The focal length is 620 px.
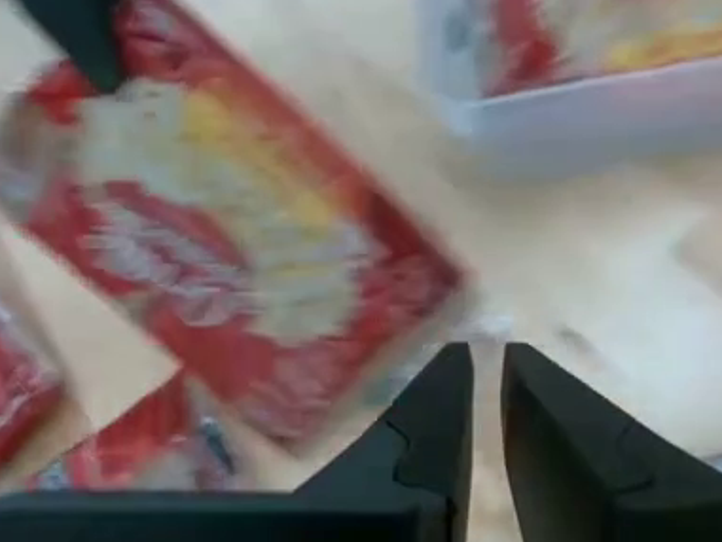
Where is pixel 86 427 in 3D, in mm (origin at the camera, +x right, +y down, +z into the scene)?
(-127, 73, 301)

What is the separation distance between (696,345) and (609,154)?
0.267 feet

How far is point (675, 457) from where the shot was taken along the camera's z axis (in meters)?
0.062

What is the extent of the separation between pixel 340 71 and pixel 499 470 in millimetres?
214

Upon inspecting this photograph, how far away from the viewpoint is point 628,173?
9.58 inches

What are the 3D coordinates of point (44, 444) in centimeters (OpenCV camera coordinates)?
(-14.8, 8.2, 30.6)

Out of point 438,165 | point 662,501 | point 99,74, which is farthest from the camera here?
point 438,165

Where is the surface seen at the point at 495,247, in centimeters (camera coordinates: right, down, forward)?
(5.7, -1.0, 25.4)

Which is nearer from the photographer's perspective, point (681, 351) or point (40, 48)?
point (681, 351)

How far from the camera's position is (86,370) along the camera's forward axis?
0.314m

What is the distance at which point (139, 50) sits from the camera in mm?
190

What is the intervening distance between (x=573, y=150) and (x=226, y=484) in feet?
0.641

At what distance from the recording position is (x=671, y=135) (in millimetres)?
221

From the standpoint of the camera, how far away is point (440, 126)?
11.31 inches

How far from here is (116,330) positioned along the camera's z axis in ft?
1.035

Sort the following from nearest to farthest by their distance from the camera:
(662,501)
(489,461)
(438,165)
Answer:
1. (662,501)
2. (489,461)
3. (438,165)

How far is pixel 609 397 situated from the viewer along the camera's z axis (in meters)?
0.216

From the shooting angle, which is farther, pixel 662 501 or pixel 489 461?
pixel 489 461

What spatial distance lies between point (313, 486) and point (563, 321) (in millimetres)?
191

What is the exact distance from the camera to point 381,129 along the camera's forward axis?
0.982 ft

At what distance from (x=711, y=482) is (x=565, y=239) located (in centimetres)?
19.6

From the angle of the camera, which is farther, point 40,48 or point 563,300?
point 40,48
